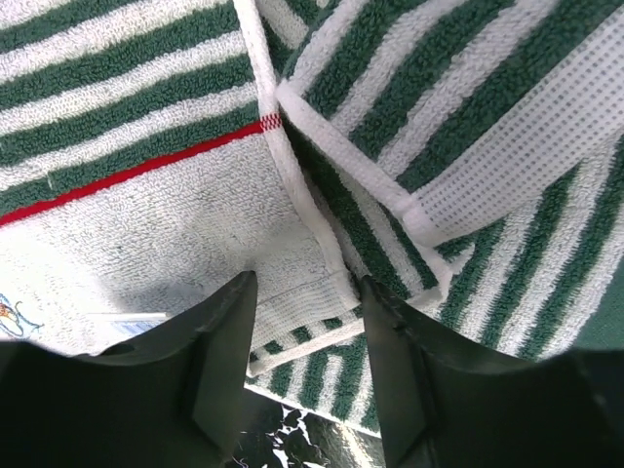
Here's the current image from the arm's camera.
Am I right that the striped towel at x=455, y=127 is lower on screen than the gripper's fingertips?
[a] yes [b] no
[b] no
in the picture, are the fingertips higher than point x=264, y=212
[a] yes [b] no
[b] no
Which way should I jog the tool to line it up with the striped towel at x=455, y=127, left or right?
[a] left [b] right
[b] right
